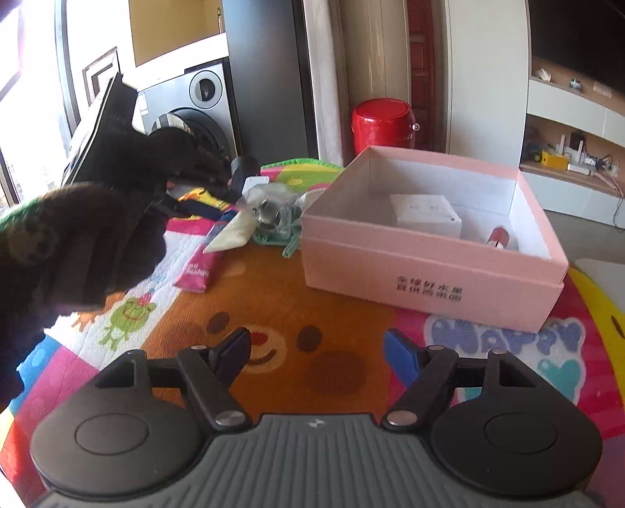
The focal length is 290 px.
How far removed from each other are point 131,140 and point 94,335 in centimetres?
17.9

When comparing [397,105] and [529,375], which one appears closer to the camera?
[529,375]

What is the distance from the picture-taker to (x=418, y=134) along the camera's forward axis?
1579mm

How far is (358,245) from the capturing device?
19.9 cm

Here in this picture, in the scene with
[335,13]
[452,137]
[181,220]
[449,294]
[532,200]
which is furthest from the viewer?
[452,137]

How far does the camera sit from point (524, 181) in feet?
0.826

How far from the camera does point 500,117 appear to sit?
1.146 meters

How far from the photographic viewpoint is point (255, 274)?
26.7 cm

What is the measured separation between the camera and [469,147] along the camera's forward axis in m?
1.311

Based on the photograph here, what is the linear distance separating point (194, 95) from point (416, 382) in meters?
1.418

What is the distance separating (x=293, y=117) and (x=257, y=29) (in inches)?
16.64

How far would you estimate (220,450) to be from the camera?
0.045 meters

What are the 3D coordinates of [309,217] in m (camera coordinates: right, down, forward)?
(-0.005, -0.033, 0.205)

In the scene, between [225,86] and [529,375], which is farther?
[225,86]

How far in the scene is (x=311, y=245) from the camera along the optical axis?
21.5 centimetres

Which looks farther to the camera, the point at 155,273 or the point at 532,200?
the point at 155,273

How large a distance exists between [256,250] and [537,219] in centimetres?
27.9

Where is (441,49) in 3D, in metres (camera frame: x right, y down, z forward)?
(0.661, -1.129, 1.120)

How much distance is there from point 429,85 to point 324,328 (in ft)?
5.671

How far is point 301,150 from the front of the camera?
3.827ft

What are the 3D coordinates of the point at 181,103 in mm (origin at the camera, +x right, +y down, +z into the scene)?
(-634, -757, 1121)

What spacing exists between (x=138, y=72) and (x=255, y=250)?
1580 mm

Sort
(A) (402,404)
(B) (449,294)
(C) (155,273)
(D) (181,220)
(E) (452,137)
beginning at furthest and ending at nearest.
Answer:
(E) (452,137) > (D) (181,220) > (C) (155,273) > (B) (449,294) > (A) (402,404)
